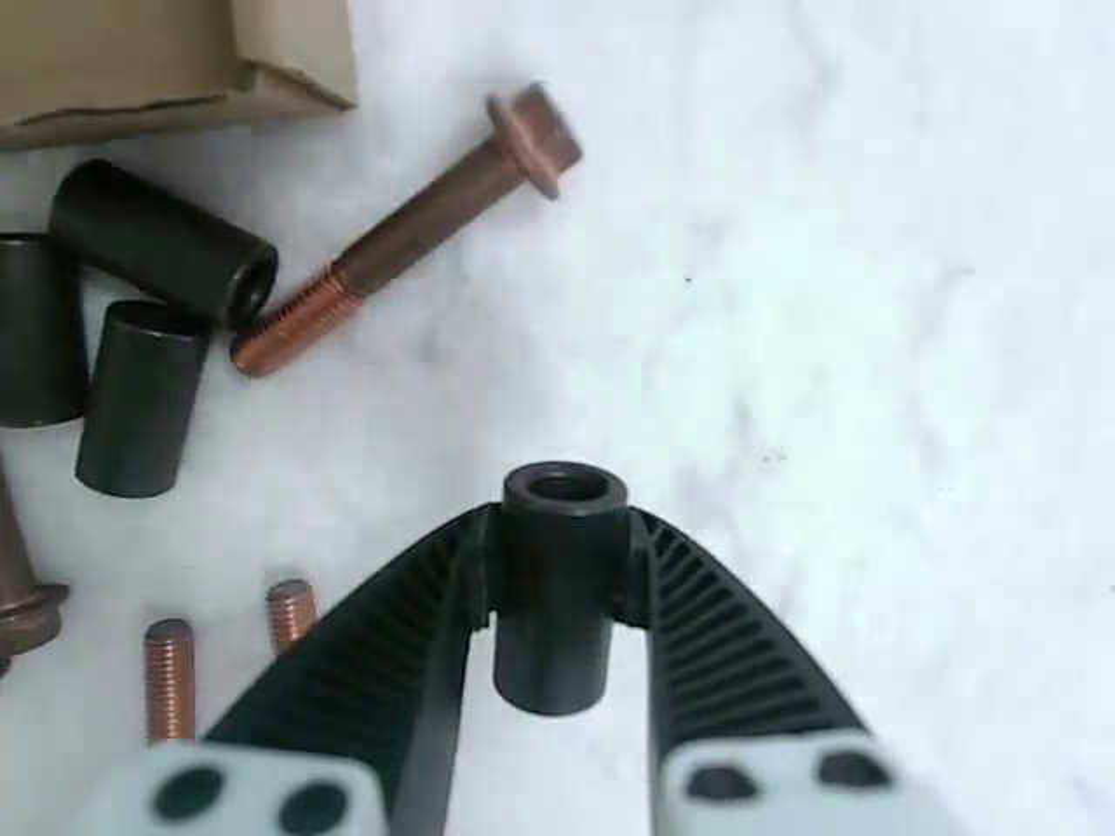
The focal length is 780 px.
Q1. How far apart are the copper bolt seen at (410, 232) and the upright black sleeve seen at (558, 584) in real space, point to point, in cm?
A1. Approximately 6.5 cm.

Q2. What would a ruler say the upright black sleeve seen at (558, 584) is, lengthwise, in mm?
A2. Approximately 41 mm.

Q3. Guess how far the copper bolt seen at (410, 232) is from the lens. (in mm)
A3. Approximately 136 mm.

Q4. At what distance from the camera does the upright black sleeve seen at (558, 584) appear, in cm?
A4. Approximately 11.9 cm.

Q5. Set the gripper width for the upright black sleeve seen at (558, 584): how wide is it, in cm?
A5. Approximately 1.9 cm.

